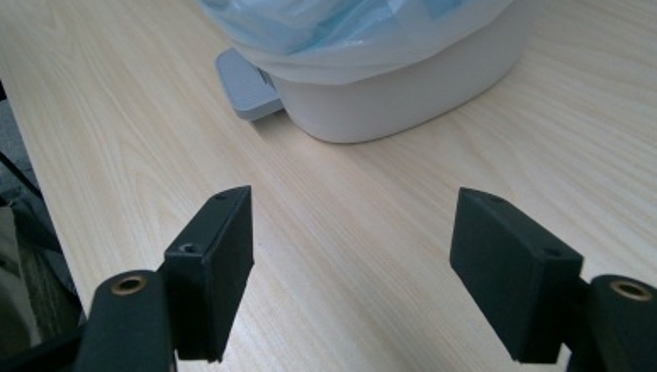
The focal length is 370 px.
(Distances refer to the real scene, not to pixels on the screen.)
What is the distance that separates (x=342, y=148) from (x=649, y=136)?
0.585 feet

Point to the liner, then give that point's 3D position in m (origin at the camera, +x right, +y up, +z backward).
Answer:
(357,14), at (0.011, 0.067, -0.143)

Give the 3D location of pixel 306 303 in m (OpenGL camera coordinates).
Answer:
(-0.012, -0.064, -0.201)

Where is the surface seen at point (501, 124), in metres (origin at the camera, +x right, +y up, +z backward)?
(0.109, 0.039, -0.236)

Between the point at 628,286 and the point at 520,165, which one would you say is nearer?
the point at 628,286

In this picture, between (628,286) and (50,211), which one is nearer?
(628,286)

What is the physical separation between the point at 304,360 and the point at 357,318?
34 mm

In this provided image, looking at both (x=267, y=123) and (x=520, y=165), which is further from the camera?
(x=267, y=123)

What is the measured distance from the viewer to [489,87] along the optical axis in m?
0.250

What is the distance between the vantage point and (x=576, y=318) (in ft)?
0.229

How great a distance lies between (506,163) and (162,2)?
1.171 ft

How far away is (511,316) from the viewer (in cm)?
7.9

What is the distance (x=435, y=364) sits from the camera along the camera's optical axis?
0.583 feet

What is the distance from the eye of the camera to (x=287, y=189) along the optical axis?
23.8cm

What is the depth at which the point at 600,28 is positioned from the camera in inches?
10.32

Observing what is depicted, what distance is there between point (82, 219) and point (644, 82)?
381mm

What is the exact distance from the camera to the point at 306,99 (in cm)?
20.8

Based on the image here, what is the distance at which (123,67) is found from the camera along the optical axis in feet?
1.073
